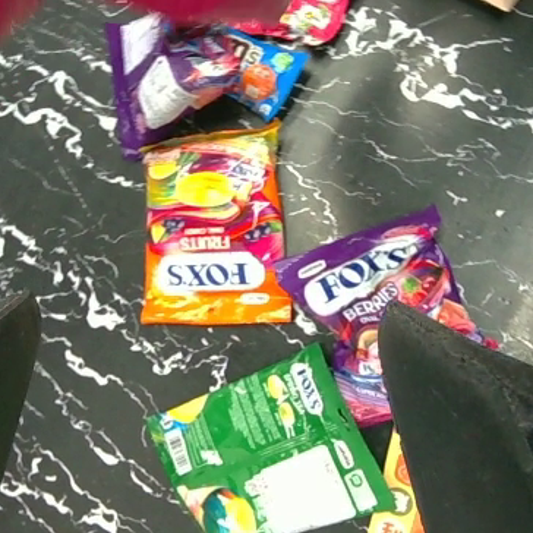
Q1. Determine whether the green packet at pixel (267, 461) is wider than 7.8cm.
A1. yes

